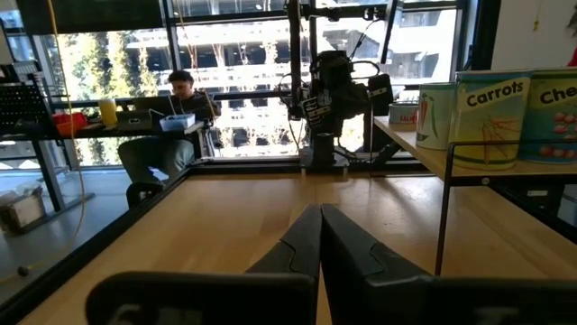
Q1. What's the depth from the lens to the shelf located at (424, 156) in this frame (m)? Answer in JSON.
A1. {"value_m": 0.36}

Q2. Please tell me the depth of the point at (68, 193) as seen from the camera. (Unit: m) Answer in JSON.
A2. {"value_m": 3.03}

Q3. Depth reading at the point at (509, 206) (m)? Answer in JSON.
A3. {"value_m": 0.54}

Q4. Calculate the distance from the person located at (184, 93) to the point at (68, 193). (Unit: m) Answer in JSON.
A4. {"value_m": 1.77}

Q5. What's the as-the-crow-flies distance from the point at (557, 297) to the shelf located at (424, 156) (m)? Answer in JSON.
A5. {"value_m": 0.35}

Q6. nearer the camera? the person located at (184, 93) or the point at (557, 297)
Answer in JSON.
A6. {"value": "point at (557, 297)"}

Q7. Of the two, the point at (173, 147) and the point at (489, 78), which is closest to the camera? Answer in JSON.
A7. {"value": "point at (489, 78)"}

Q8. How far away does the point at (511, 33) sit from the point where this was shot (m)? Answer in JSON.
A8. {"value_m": 2.46}

